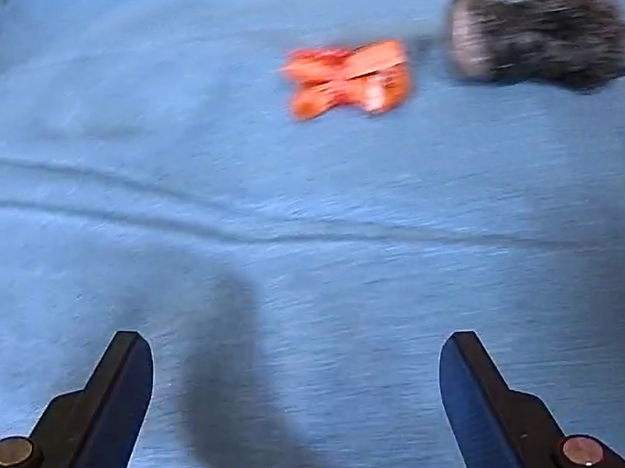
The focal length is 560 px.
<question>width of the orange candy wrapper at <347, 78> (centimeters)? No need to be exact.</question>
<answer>4 centimeters.</answer>
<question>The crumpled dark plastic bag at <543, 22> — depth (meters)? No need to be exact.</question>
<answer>0.30 meters.</answer>
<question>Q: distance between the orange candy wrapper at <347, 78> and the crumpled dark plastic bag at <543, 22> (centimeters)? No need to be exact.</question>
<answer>12 centimeters.</answer>
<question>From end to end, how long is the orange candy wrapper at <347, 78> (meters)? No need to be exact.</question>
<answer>0.07 meters.</answer>
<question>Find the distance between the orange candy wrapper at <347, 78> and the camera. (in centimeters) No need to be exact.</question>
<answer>32 centimeters.</answer>
